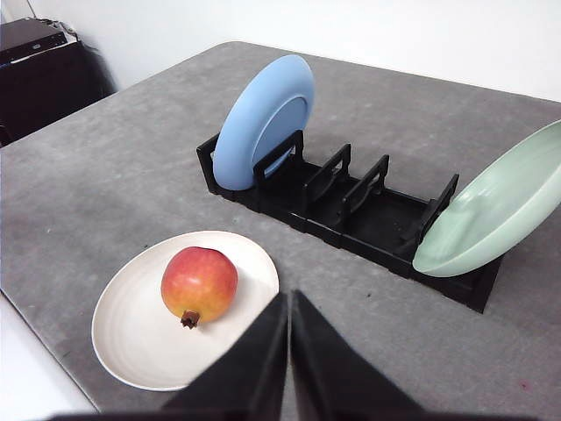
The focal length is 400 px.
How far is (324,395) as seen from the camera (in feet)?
0.231

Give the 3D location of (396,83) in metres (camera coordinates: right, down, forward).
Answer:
(0.218, -0.252, 0.799)

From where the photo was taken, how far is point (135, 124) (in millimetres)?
793

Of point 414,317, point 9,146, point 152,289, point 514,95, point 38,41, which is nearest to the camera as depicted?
point 414,317

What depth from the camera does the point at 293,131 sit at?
0.553 meters

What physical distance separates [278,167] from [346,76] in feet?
1.255

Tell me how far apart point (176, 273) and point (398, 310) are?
0.232 m

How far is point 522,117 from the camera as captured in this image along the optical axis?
65.7cm

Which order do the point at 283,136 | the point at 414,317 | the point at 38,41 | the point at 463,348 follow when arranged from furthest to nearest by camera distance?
the point at 38,41, the point at 283,136, the point at 414,317, the point at 463,348

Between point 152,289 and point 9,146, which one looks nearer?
point 152,289

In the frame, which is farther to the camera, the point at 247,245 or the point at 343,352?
the point at 247,245

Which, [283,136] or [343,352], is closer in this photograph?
[343,352]

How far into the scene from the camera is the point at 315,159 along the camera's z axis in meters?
0.639

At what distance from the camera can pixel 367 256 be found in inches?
18.51

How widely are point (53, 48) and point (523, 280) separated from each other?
5.714 feet

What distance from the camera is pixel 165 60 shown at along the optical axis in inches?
53.71

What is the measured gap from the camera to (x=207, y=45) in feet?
3.875

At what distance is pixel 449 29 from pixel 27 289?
0.791 meters

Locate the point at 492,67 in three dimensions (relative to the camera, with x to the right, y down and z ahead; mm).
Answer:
(368, -257, 720)

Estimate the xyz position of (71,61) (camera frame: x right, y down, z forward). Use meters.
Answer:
(-0.864, -0.588, 1.588)

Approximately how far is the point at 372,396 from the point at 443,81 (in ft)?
2.691

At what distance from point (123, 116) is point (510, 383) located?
2.617 ft

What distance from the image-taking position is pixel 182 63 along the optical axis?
101.1 cm
